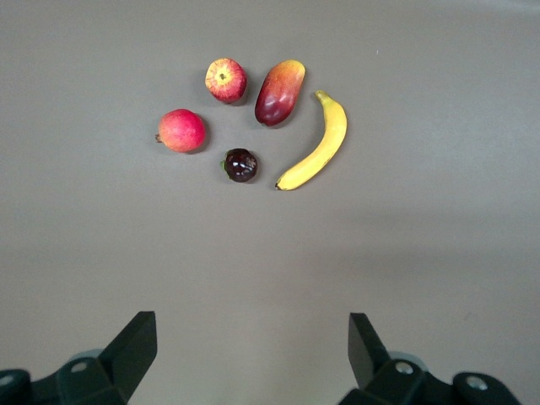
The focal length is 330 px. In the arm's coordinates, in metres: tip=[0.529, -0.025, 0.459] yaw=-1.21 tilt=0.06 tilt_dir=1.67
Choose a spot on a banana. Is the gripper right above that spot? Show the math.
Banana: at (315, 160)
Spot straight below the gripper: (281, 220)
Gap right in the picture ~ 0.065 m
Gap up in the picture ~ 0.109 m
Picture right, in the arm's axes = (cos(yaw), sin(yaw)) = (cos(-1.21), sin(-1.21)) = (0.353, -0.936)
Picture up, in the arm's axes = (-sin(yaw), cos(yaw)) = (0.936, 0.353)
Move = gap right * picture right + gap up * picture up = 0.065 * (0.353, -0.936) + 0.109 * (0.936, 0.353) = (0.125, -0.022) m
New position = tip + move = (0.529, -0.025) + (0.125, -0.022) = (0.654, -0.047) m
Distance to move = sqrt(0.125**2 + (-0.022)**2) = 0.127 m
Lined up (within 0.02 m)? 0.127 >= 0.02, so no
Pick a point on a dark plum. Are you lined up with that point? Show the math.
Dark plum: at (240, 164)
Spot straight below the gripper: (281, 220)
Gap right in the picture ~ -0.067 m
Gap up in the picture ~ 0.104 m
Picture right, in the arm's axes = (cos(yaw), sin(yaw)) = (cos(-1.21), sin(-1.21)) = (0.353, -0.936)
Picture up, in the arm's axes = (-sin(yaw), cos(yaw)) = (0.936, 0.353)
Move = gap right * picture right + gap up * picture up = -0.067 * (0.353, -0.936) + 0.104 * (0.936, 0.353) = (0.074, 0.099) m
New position = tip + move = (0.529, -0.025) + (0.074, 0.099) = (0.603, 0.074) m
Distance to move = sqrt(0.074**2 + 0.099**2) = 0.124 m
Lined up (within 0.02 m)? 0.124 >= 0.02, so no
